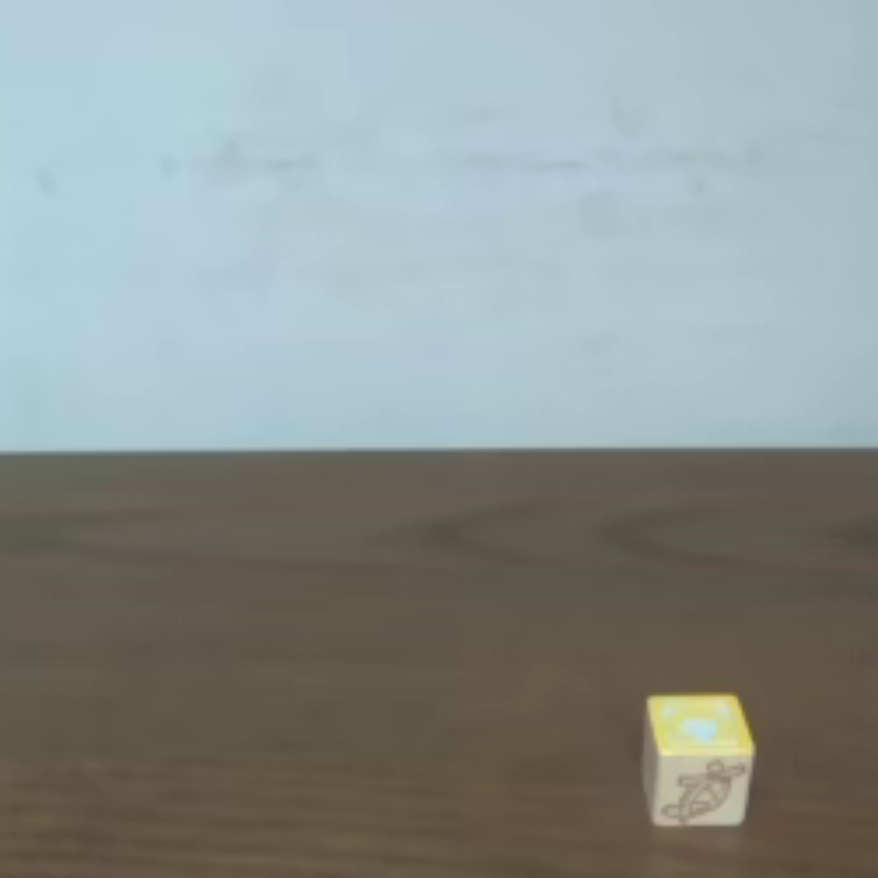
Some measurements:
(1) Could you tell me the width of the block at 694,722? Tell me briefly.
Solution: Close to 33 mm.
